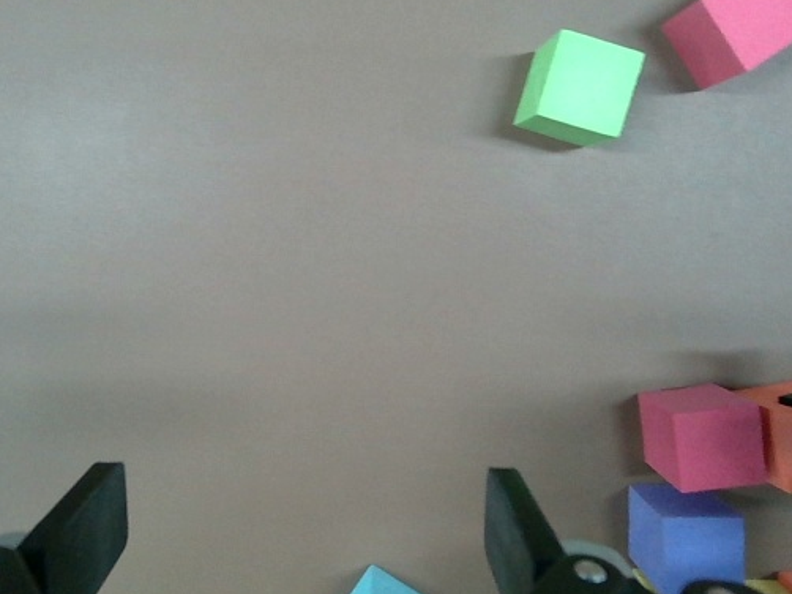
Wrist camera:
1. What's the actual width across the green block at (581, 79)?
2.9 inches
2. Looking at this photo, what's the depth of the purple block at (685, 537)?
17.3 inches
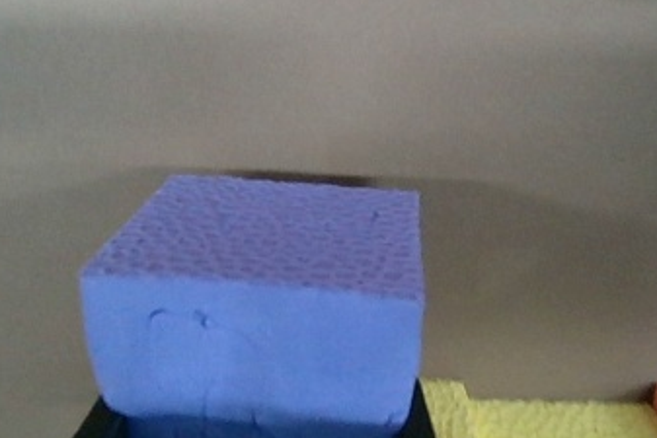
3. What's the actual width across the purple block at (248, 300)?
2.2 inches
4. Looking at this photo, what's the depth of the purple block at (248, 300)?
4.9 inches
